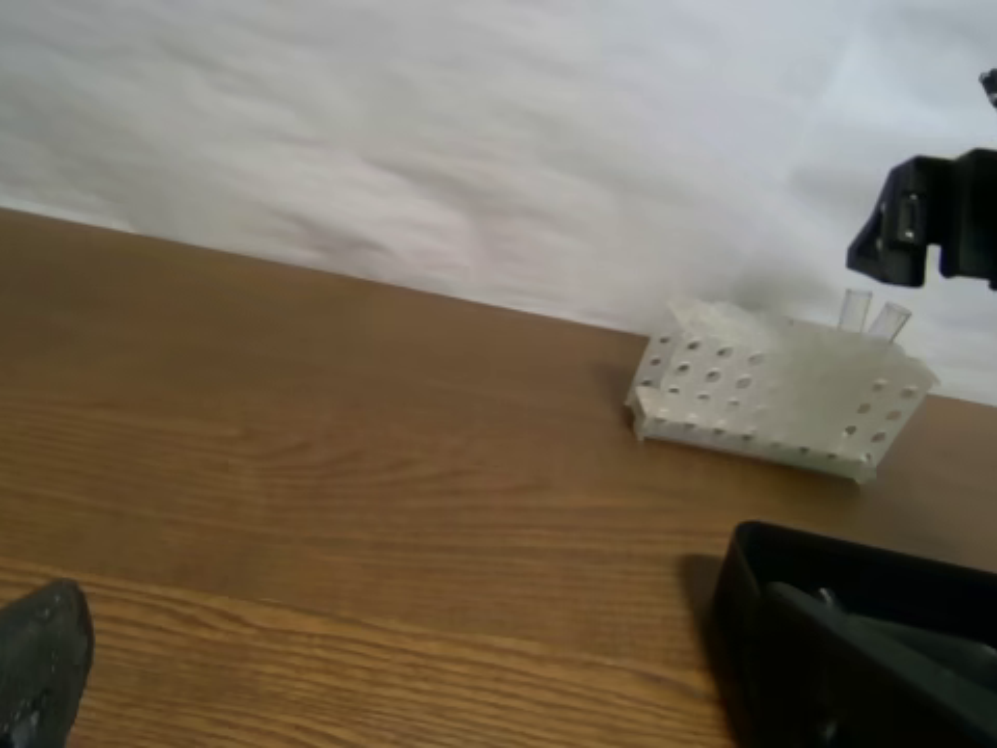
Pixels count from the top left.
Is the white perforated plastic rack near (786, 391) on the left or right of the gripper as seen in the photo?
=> Right.
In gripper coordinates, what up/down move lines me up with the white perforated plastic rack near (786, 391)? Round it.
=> Down by 6 inches.
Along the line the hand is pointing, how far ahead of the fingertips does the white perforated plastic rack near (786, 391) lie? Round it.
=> 14 inches.
